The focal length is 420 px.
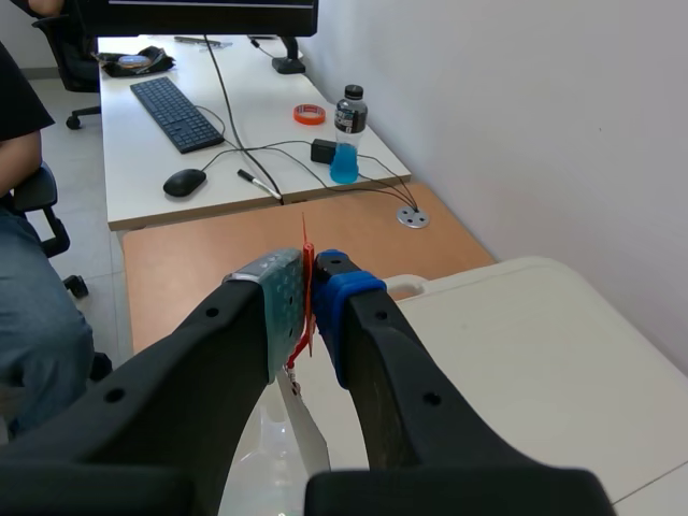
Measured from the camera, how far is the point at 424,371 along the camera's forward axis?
71 mm

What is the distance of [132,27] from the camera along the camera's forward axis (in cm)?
107.1

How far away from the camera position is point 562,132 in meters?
0.682

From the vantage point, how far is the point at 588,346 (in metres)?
0.469

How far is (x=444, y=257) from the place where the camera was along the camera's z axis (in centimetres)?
86.9

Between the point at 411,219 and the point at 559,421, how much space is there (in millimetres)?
598

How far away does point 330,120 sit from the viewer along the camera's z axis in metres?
1.215

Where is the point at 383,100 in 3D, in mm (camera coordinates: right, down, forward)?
(91, -428, 1159)

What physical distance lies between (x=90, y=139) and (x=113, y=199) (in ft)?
5.753

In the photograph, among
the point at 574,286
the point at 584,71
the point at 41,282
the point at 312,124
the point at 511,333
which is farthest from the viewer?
the point at 312,124

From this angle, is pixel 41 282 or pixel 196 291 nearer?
pixel 196 291

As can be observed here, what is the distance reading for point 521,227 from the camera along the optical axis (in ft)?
2.638

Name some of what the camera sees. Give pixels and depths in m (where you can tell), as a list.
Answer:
- thin orange handle [306,282]: 0.127 m
- plate [312,439]

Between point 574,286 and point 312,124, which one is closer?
point 574,286

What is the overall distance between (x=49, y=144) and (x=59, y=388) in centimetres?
177.3

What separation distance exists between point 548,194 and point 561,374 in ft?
1.291

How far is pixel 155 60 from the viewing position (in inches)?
51.83

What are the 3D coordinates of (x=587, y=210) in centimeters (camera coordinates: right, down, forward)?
(38.1, -7.3, 67.0)
